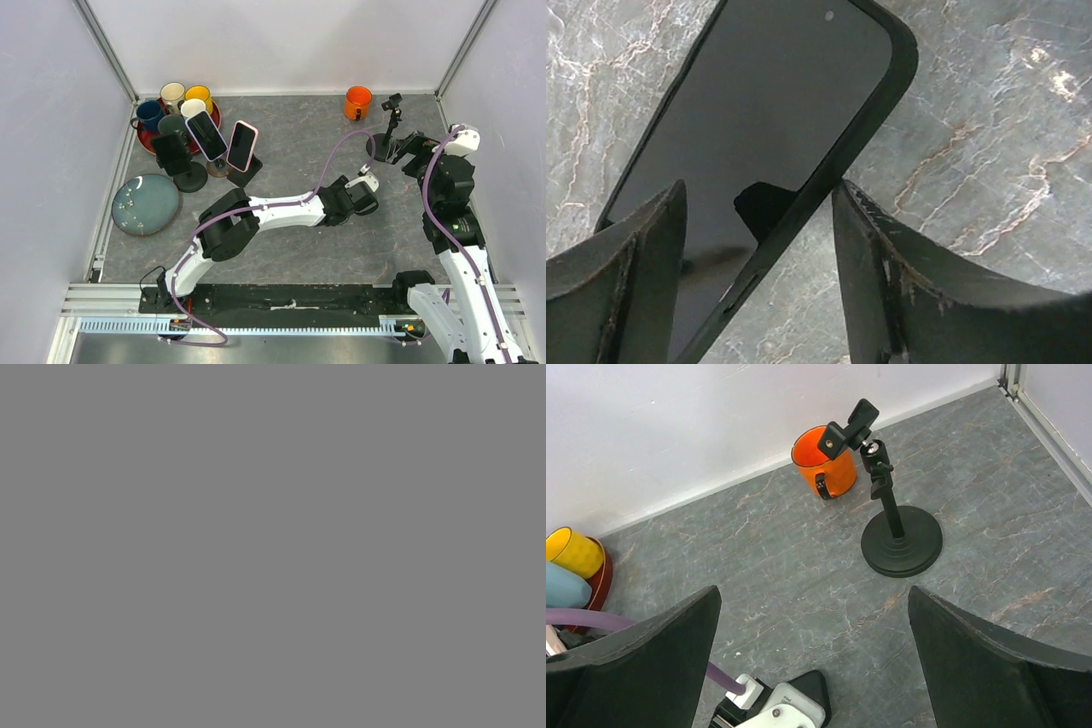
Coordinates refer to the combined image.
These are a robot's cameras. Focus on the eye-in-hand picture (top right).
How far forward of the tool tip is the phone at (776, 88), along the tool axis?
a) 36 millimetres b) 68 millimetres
a)
